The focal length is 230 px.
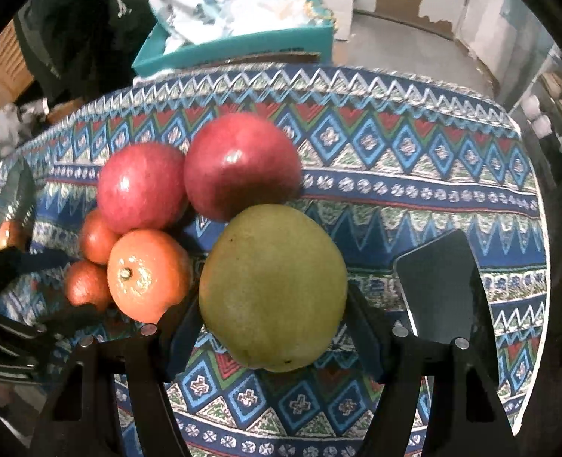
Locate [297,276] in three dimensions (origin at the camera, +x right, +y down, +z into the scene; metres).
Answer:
(0.006, 0.017, 0.082)

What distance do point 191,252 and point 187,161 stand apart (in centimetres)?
7.3

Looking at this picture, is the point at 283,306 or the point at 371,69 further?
the point at 371,69

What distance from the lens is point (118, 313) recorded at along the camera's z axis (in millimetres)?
153

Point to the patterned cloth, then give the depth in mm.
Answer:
(395, 171), 168 mm

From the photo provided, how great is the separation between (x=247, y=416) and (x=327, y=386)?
0.198 ft

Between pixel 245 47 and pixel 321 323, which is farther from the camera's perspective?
pixel 245 47

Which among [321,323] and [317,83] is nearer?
[321,323]

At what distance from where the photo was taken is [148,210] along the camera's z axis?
124 mm

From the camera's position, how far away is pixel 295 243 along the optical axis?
88 mm

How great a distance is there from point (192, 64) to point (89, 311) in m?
0.378

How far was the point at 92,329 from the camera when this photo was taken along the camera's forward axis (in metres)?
0.146

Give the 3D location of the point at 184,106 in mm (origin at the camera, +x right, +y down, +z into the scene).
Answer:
(-94, -120, 189)

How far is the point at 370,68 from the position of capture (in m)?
0.166

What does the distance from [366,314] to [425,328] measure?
89 mm

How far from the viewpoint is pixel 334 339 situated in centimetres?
14.1

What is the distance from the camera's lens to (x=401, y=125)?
169 millimetres

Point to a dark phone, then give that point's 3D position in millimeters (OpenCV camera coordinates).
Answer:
(439, 284), at (115, 41, 135)

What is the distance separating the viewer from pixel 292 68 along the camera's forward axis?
0.173m
